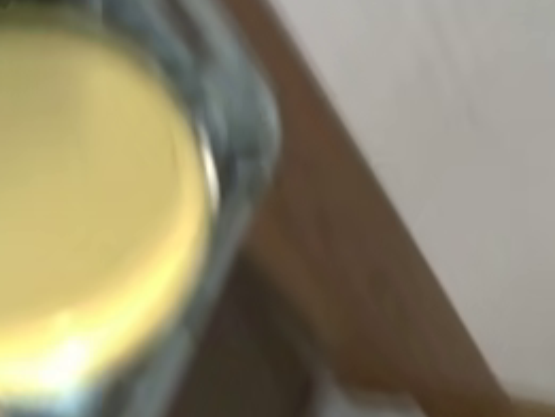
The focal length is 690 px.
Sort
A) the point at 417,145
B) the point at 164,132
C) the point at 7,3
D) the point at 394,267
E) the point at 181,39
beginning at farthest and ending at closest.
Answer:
the point at 394,267, the point at 417,145, the point at 181,39, the point at 7,3, the point at 164,132

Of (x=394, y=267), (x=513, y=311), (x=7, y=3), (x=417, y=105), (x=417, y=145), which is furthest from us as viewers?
(x=513, y=311)

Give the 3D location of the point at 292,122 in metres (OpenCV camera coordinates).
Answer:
(0.013, -0.083, 0.667)

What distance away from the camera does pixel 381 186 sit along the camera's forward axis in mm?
821

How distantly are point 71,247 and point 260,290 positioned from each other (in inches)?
13.90

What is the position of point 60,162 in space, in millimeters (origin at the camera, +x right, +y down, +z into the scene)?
(-97, -20, 305)

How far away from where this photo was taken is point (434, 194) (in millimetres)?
802

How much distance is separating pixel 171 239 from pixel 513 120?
0.459 meters

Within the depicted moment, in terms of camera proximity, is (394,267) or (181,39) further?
(394,267)

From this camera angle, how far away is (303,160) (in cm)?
68.2

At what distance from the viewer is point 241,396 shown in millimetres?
611

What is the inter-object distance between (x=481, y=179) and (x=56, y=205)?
1.814 feet

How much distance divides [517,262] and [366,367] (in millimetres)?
233

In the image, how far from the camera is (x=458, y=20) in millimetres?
583

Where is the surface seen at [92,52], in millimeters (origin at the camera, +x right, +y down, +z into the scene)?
(-90, -76, 332)

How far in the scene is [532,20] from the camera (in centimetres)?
55.9

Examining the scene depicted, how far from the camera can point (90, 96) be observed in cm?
32.1

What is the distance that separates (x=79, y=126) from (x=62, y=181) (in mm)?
29

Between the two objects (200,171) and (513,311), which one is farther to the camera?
(513,311)

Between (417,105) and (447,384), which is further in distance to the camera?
(447,384)

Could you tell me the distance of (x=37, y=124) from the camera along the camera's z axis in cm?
31.1

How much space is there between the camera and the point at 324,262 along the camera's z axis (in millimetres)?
721

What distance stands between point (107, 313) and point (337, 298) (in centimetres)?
48.5
